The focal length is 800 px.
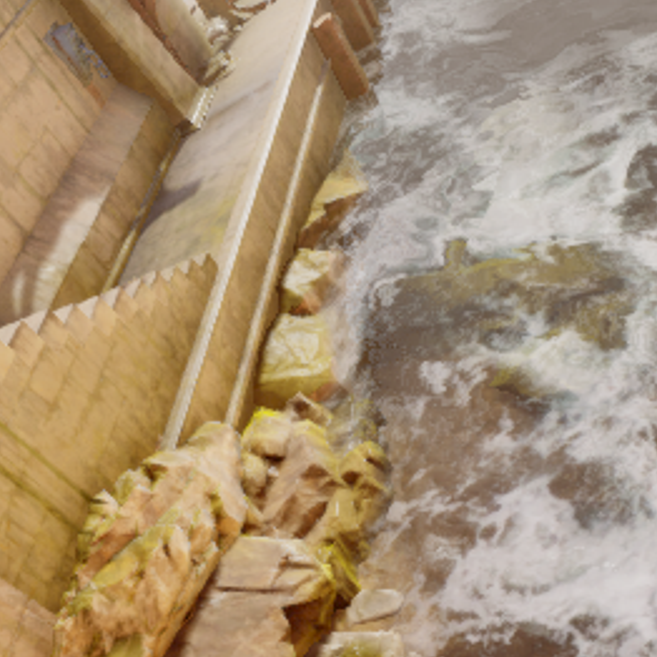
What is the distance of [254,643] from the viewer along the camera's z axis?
22.3 ft

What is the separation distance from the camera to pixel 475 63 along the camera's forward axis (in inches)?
666

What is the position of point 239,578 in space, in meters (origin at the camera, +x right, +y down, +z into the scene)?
(-0.86, 2.43, 7.40)

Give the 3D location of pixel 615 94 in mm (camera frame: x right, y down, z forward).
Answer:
(4404, -3449, 13605)

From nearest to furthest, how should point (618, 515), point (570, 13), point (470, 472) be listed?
point (618, 515) → point (470, 472) → point (570, 13)

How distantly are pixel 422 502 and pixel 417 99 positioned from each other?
35.6ft

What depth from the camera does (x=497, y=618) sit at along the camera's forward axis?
7.04 metres

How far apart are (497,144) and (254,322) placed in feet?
19.7

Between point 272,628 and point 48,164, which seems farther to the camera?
point 48,164

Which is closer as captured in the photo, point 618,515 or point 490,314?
point 618,515

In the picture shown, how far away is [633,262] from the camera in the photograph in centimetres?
997

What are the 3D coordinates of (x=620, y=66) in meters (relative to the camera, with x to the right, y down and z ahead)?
(4.62, -3.99, 14.11)

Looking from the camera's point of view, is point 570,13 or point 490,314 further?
point 570,13

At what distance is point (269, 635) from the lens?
22.5ft

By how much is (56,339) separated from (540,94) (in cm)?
1021

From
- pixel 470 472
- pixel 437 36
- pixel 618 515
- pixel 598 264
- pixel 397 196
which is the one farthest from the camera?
pixel 437 36

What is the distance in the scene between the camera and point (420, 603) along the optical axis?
7378mm

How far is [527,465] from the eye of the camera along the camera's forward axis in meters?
8.17

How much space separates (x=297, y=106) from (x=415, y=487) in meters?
7.93

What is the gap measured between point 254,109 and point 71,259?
174 inches

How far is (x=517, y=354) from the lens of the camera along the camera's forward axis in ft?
31.5

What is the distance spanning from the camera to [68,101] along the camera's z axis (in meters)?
13.4

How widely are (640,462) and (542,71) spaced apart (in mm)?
9495
